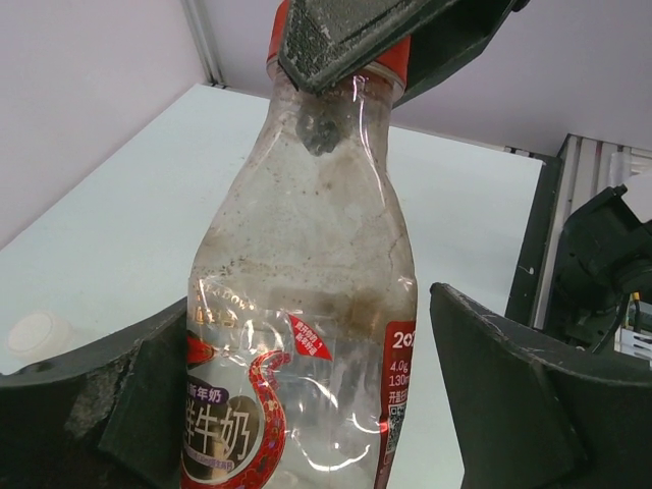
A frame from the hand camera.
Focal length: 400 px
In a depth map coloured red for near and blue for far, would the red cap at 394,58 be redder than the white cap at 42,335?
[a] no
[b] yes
[b]
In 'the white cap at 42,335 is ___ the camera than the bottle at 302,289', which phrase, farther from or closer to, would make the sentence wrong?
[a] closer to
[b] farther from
[a]
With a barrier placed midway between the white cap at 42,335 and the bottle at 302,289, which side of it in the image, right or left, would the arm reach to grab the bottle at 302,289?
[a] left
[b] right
[b]
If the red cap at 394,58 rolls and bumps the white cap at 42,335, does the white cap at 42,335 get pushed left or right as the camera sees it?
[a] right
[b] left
[b]
